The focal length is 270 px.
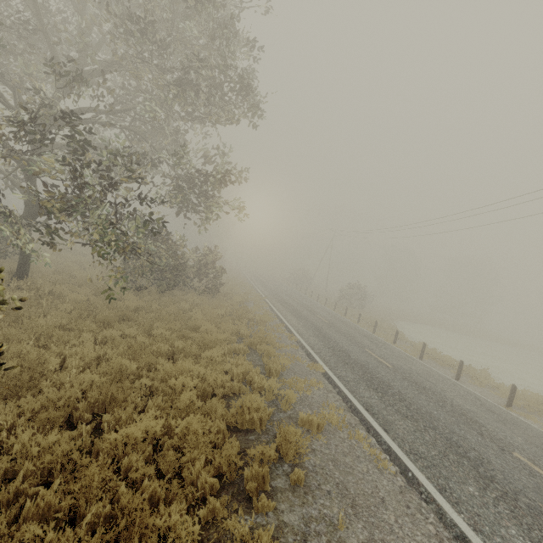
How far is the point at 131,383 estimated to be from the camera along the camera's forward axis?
21.7ft

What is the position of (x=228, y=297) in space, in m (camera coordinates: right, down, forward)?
(-3.21, 1.94, 20.31)

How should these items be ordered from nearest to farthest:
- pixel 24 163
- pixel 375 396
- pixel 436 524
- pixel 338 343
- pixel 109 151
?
pixel 436 524 → pixel 24 163 → pixel 109 151 → pixel 375 396 → pixel 338 343

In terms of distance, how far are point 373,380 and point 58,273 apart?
50.5ft

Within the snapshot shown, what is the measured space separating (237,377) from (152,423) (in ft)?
10.9

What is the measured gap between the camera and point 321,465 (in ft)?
17.2

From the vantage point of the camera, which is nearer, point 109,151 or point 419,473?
point 419,473

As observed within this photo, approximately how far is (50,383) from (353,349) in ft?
38.7

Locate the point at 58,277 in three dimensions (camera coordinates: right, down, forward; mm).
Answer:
(-10244, 307, 13086)

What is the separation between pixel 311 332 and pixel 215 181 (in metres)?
9.47

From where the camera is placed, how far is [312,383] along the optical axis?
870 cm

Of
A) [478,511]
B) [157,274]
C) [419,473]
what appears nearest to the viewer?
[478,511]

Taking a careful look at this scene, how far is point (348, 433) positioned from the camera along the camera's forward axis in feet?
21.3

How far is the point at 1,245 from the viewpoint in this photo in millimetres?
13711

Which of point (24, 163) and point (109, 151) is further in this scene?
point (109, 151)

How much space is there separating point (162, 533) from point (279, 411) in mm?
3909

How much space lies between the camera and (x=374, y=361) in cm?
1228

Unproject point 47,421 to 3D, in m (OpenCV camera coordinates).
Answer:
(-3.67, 2.46, 4.45)

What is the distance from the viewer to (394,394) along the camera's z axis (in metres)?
9.10

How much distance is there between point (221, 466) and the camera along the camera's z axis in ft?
14.5

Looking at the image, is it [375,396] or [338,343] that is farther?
[338,343]

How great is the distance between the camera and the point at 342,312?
28.3 m
